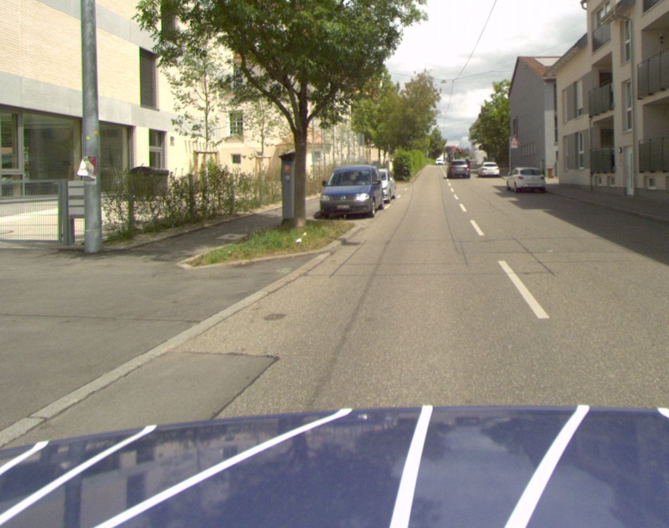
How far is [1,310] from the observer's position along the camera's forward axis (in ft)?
22.6

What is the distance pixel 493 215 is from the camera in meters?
15.0

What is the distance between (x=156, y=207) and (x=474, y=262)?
727cm

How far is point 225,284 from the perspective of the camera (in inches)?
294

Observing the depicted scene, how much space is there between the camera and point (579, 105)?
74.9 ft

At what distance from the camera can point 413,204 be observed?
20349 millimetres

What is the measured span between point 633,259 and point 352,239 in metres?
5.95

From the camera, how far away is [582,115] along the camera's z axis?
2286cm

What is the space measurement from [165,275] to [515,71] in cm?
5299

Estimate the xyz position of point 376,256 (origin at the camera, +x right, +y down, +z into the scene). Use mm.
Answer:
(897, -142, 9116)

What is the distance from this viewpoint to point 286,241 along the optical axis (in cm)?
1048

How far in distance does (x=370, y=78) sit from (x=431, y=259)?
217 inches

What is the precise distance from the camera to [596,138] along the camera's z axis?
2040 cm

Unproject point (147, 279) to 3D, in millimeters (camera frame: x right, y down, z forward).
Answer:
(-2765, 155, 8081)

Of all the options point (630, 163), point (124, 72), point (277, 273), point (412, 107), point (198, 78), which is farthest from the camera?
point (412, 107)

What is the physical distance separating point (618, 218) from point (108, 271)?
13439 millimetres

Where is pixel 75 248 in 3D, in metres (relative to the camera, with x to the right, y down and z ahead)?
(-5.07, -0.44, 10.80)

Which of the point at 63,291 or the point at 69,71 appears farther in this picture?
the point at 69,71

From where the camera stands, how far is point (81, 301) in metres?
7.08

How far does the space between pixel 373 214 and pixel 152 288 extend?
28.6 feet

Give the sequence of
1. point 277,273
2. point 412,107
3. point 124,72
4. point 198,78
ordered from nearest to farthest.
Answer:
1. point 277,273
2. point 198,78
3. point 124,72
4. point 412,107

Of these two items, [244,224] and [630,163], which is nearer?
[244,224]

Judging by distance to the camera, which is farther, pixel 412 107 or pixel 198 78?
pixel 412 107
